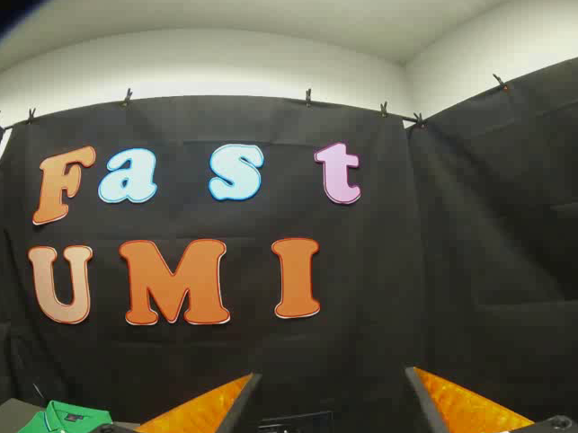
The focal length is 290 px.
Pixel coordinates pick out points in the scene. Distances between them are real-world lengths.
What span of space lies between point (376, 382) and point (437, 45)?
2.27m

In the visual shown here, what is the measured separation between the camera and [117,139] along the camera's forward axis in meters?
0.98

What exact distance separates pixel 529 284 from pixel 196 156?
1299 mm

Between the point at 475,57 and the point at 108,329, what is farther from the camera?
the point at 475,57

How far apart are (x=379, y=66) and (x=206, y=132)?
135.6cm

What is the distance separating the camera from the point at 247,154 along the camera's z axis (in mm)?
1103

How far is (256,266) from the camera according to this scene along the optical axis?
995 millimetres

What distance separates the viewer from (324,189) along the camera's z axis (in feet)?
3.77

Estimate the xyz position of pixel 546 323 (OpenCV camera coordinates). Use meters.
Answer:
(0.809, 0.368, 0.580)

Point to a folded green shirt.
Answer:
[53, 432]

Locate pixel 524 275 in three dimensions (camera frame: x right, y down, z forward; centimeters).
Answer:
(78.1, 20.2, 71.2)

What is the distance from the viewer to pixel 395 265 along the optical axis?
1.12 m

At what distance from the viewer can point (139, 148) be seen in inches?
39.31

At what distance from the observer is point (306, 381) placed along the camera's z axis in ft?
2.98

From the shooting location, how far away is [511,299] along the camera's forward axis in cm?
73.0

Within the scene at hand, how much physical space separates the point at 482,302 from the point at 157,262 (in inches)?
46.07

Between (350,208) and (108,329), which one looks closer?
(108,329)

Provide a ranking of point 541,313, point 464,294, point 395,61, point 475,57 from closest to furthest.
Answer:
1. point 541,313
2. point 464,294
3. point 475,57
4. point 395,61
